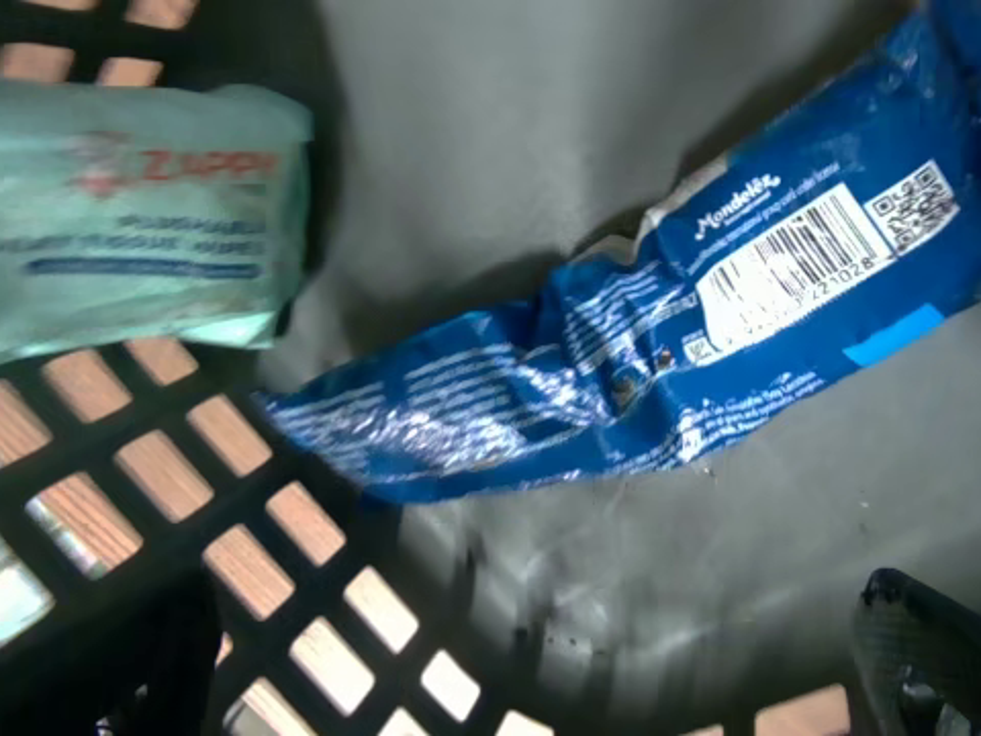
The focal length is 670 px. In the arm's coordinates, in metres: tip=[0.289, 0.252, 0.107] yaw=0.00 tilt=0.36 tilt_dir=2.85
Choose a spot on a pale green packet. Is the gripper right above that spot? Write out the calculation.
Pale green packet: at (92, 207)
Where the gripper would land: (616, 440)
Error right in the picture ≈ -0.108 m
Error up in the picture ≈ 0.048 m
Picture right, in the arm's axes = (cos(yaw), sin(yaw)) = (cos(0.00), sin(0.00)) = (1.000, 0.000)
Picture up, in the arm's axes = (-sin(yaw), cos(yaw)) = (0.000, 1.000)
Move = error right × picture right + error up × picture up = -0.108 × (1.000, 0.000) + 0.048 × (0.000, 1.000) = (-0.108, 0.048) m
Target = tip + move = (0.289, 0.252) + (-0.108, 0.048) = (0.181, 0.300) m
Distance to move = √((-0.108)² + 0.048²) = 0.118 m
Lined up (within 0.02 m)? 0.118 ≥ 0.02, so no
